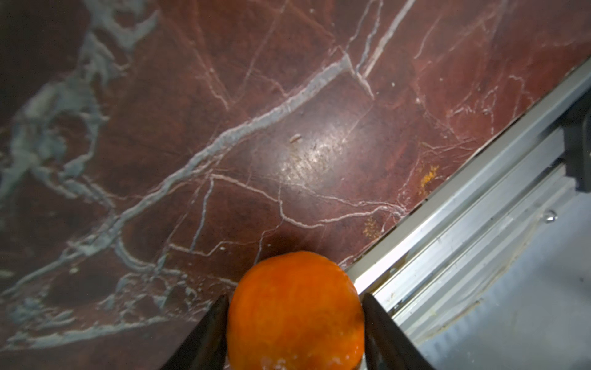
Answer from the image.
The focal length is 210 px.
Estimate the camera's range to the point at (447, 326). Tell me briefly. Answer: Somewhere near 0.162m.
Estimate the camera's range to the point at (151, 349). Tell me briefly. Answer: Somewhere near 0.100m.
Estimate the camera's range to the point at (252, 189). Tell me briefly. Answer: Somewhere near 0.094m.
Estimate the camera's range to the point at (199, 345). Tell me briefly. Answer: Somewhere near 0.066m.
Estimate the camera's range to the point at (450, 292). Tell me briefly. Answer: Somewhere near 0.153m.
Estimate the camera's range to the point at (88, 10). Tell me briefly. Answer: Somewhere near 0.064m.
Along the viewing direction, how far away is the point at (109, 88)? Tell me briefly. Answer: 0.071m, roughly.
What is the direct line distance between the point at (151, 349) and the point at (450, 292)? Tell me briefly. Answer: Straight line: 0.193m.
